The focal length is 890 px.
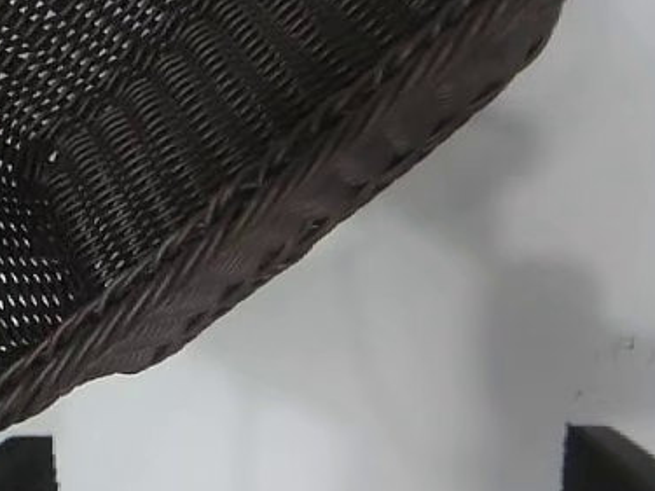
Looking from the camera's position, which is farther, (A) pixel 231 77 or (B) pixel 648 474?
(A) pixel 231 77

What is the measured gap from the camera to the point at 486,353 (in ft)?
1.045

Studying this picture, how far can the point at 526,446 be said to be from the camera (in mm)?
306

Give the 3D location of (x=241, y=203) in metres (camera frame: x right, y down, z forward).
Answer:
(-0.026, -0.012, 0.267)

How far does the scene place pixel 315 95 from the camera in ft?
1.213

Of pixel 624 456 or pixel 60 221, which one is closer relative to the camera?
pixel 624 456

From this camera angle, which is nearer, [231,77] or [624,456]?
[624,456]

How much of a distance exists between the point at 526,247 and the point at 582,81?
0.200 ft

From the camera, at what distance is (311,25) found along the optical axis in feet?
1.235

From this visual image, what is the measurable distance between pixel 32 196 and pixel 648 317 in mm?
278

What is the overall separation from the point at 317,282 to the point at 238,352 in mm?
47

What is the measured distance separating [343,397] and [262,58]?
148 millimetres

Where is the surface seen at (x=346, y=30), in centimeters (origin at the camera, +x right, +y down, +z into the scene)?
(0.8, -8.7, 36.7)

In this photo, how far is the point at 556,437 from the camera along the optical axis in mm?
301

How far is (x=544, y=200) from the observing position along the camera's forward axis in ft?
1.047

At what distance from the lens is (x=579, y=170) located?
0.315 meters

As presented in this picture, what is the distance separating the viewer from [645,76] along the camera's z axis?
30.9cm

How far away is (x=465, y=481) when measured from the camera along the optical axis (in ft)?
1.032

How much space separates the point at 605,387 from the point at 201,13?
0.238m

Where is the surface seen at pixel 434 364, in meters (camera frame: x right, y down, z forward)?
(0.039, 0.043, 0.328)

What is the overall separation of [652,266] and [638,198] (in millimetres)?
23
